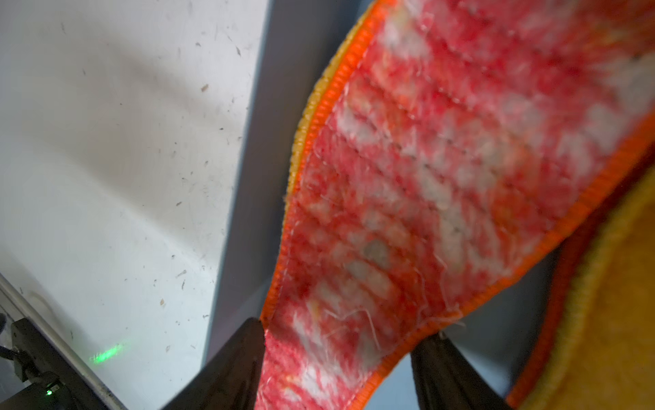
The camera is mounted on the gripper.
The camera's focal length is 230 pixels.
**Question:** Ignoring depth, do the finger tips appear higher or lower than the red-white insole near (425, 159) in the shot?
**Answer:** Lower.

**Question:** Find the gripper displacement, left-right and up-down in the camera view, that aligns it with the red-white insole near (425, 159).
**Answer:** Right 3.0cm, up 6.5cm.

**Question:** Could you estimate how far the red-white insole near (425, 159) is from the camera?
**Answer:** 7.5cm.

